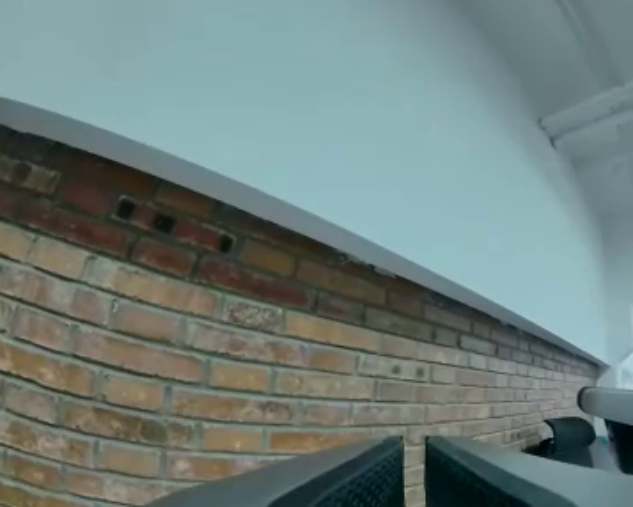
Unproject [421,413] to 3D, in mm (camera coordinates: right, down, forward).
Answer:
(262, 432, 595)

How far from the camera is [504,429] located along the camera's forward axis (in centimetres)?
70.7

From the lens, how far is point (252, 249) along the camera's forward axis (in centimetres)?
55.5

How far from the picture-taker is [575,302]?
1.008 m

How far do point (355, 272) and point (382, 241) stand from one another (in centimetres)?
14.2

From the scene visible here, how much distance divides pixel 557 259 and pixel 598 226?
1899mm

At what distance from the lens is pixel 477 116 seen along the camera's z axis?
85.0 cm

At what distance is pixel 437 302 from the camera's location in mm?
719

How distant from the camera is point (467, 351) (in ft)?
2.372

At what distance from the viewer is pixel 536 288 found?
31.20 inches

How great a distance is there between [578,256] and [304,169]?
180.5 centimetres

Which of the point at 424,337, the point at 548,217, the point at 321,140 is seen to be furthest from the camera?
the point at 548,217

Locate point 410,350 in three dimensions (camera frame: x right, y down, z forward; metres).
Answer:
(0.238, 0.252, 0.637)

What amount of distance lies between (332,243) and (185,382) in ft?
1.227

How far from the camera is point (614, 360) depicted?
1326 millimetres

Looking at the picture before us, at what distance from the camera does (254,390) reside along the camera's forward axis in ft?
1.569

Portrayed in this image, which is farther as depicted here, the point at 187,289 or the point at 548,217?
the point at 548,217

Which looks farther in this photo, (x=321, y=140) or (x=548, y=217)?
(x=548, y=217)

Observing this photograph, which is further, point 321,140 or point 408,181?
point 408,181

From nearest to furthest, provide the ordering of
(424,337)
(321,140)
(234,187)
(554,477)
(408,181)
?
(554,477)
(234,187)
(321,140)
(408,181)
(424,337)

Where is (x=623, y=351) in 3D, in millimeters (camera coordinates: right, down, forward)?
(2767, 799, 1282)

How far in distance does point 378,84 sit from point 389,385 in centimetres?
75.3

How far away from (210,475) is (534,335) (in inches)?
53.69
